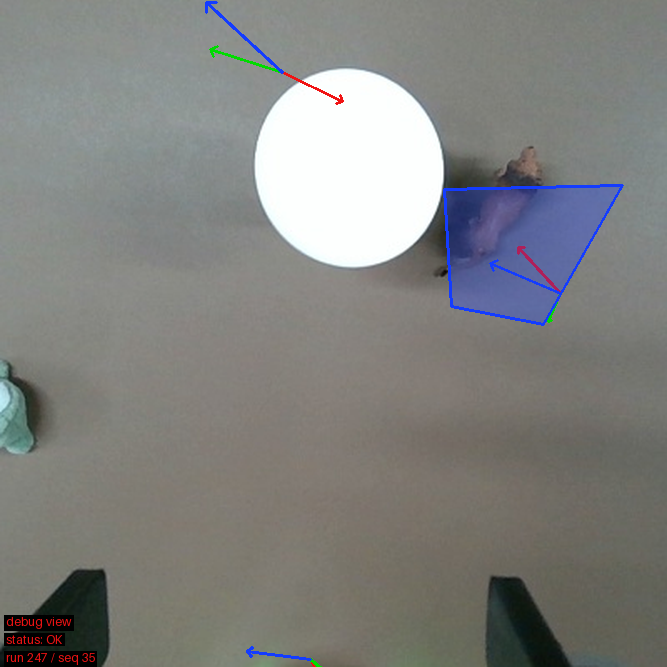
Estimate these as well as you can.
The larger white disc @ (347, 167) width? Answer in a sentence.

It measures about 0.118 m.

